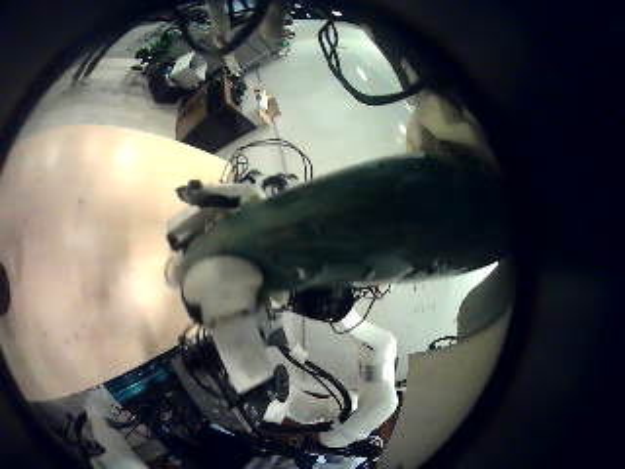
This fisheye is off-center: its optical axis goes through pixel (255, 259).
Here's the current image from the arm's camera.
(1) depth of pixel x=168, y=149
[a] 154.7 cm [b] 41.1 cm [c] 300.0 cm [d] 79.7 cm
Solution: [b] 41.1 cm
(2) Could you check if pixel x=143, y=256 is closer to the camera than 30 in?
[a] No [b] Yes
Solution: [b] Yes
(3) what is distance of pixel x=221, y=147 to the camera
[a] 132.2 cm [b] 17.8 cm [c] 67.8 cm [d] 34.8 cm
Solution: [a] 132.2 cm
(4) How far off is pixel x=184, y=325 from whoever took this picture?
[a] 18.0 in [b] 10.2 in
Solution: [a] 18.0 in
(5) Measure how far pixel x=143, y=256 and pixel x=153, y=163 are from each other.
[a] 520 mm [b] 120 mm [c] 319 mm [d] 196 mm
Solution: [c] 319 mm
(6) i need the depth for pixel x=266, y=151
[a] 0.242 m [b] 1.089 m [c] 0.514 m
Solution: [b] 1.089 m
